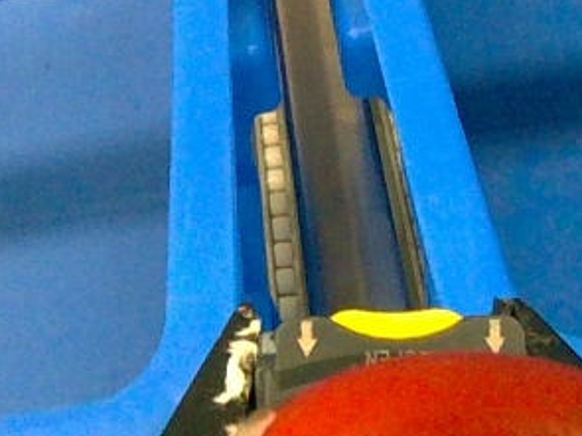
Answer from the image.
What's nearer the camera in this picture, point (255, 34) or point (186, 429)?
1) point (186, 429) 2) point (255, 34)
Answer:
1
I need to know: is point (525, 139) over 16 centimetres from the camera?
1) Yes 2) No
Answer:
1
If you measured straight from point (186, 429) to point (474, 269) with a ruler, what would you get?
1) 5 centimetres 2) 9 centimetres
Answer:
2
Less than 8.8 centimetres from the camera: is that where point (474, 269) is?
1) No 2) Yes
Answer:
1
What depth does the camera see point (111, 105) at?
1) 80 centimetres 2) 40 centimetres 3) 20 centimetres
Answer:
2
What is the distance between the camera and point (162, 362)?
1) 16 centimetres 2) 32 centimetres
Answer:
1
Depth to point (105, 81), please.
1) 41 centimetres 2) 103 centimetres 3) 163 centimetres 4) 65 centimetres
Answer:
1
